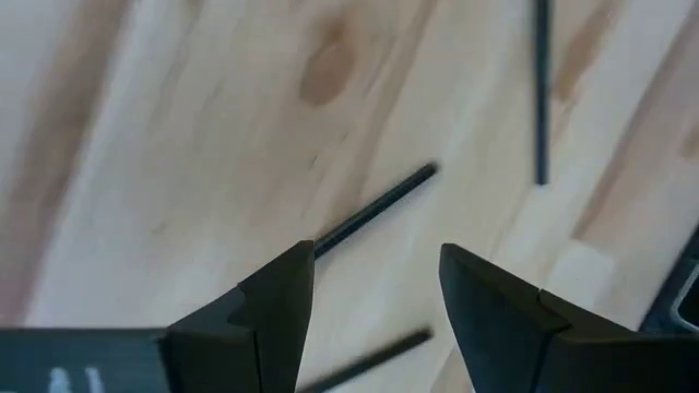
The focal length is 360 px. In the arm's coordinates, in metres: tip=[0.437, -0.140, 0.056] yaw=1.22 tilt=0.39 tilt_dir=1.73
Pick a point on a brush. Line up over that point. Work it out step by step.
Brush: pixel (371, 213)
Where the gripper would land: (341, 228)
Offset right in the image ≈ 0.014 m
Offset up in the image ≈ 0.006 m
Image right, in the arm's axes = (cos(yaw), sin(yaw)) = (cos(1.22), sin(1.22)) = (0.344, 0.939)
Image up, in the arm's axes = (-sin(yaw), cos(yaw)) = (-0.939, 0.344)
Move = offset right * image right + offset up * image up = 0.014 * (0.344, 0.939) + 0.006 * (-0.939, 0.344) = (-0.001, 0.015) m
Goal = tip + move = (0.437, -0.140) + (-0.001, 0.015) = (0.436, -0.125) m
Distance to move = sqrt((-0.001)^2 + 0.015^2) = 0.015 m
Lined up before moving (within 0.02 m)? 0.015 < 0.02, so yes
